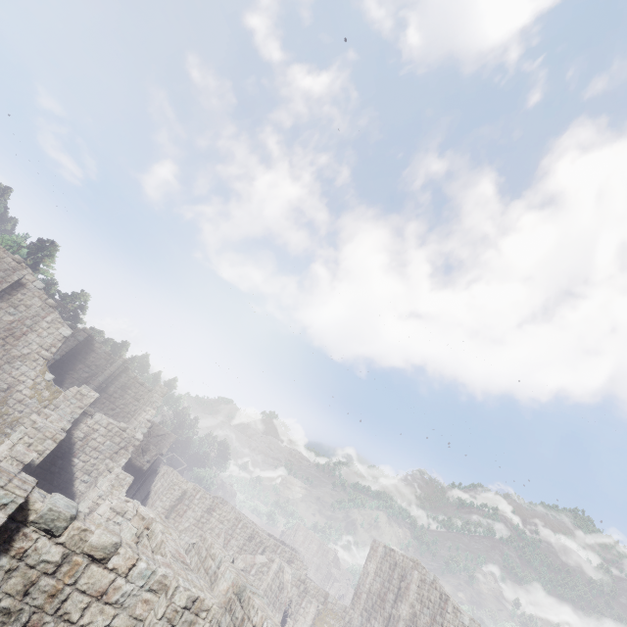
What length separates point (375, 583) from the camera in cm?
2948

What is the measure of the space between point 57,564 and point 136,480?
123 ft

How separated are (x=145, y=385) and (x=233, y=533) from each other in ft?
55.8

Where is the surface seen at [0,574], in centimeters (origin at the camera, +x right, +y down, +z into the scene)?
(-590, 492, 591)

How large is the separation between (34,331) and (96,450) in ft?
31.1

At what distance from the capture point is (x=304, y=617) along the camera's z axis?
2619cm

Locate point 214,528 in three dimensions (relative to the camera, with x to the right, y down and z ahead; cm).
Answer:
(-888, 1921, 2800)

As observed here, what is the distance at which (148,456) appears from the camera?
38.5 m

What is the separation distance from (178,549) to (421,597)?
26.2 m

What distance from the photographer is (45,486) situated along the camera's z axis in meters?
20.9

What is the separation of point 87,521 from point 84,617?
1720mm

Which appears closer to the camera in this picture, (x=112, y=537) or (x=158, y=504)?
(x=112, y=537)

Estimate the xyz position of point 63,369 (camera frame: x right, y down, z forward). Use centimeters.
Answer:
(-2382, 536, 2983)

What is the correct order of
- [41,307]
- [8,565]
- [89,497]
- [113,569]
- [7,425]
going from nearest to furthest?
[8,565] < [113,569] < [89,497] < [7,425] < [41,307]

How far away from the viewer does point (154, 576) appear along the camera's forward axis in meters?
7.18

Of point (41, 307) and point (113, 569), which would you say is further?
point (41, 307)

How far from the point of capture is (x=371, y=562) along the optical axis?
30.8 m

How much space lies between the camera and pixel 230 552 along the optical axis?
28.3 meters

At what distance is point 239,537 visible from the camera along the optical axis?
2891 cm

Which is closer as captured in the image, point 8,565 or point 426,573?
point 8,565

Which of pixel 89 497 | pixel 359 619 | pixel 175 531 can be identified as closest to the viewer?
pixel 175 531

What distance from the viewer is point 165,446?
4134cm

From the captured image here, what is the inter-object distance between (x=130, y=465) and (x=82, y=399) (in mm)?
19338
